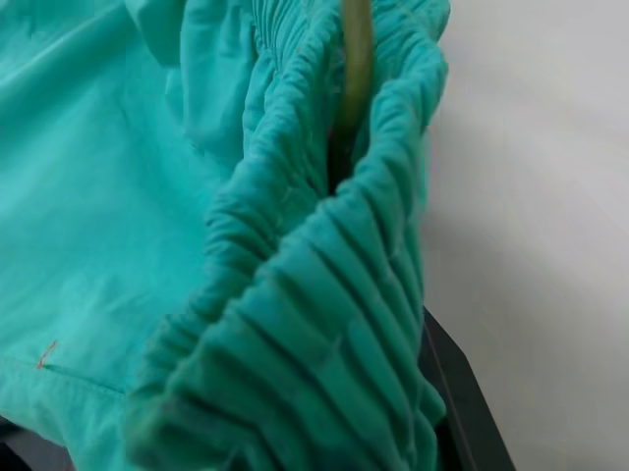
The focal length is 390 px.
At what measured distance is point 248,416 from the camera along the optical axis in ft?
0.171

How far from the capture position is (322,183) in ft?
0.208

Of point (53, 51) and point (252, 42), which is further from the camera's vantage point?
point (53, 51)

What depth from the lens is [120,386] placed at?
0.300ft

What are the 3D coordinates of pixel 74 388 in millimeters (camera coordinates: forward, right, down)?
(92, -57, 37)

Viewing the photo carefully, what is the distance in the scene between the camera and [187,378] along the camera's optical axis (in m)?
0.047

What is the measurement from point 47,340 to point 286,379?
3.44 inches

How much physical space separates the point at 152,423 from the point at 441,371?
0.159 feet

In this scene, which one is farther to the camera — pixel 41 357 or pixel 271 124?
pixel 41 357

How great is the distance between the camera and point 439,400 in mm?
63

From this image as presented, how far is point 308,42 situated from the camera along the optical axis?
6.5 cm

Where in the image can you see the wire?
(356, 59)

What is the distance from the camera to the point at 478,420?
0.063 metres

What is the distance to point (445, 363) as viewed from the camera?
0.232 ft

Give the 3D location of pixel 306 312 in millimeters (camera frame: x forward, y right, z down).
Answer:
(49, -1, 10)

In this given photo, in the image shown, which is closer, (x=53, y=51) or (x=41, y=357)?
(x=41, y=357)

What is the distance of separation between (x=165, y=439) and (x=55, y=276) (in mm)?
92

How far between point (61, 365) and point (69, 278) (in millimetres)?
29
